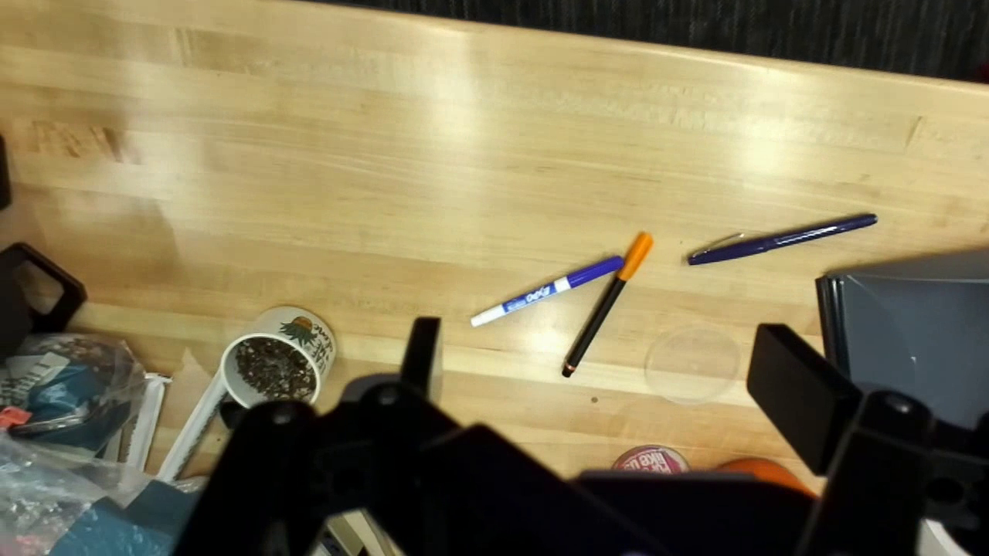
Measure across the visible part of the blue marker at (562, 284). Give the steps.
Real size ≈ 13.6 cm
Edges: (471, 321), (623, 260)
Apparent size = √((623 - 471)² + (321 - 260)²) = 164 px
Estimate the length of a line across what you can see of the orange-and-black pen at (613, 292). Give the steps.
Real size ≈ 14.3 cm
Edges: (563, 376), (649, 234)
Apparent size = √((649 - 563)² + (376 - 234)²) = 166 px
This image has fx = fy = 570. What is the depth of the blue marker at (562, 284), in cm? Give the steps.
Depth = focal length · real size / apparent size = 570 · 13.6 / 164 = 47.3 cm
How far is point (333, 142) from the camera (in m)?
0.43
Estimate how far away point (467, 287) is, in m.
0.47
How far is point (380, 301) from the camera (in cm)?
48.4
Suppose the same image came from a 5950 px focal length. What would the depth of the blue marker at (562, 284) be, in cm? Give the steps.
Depth = focal length · real size / apparent size = 5950 · 13.6 / 164 = 493.4 cm
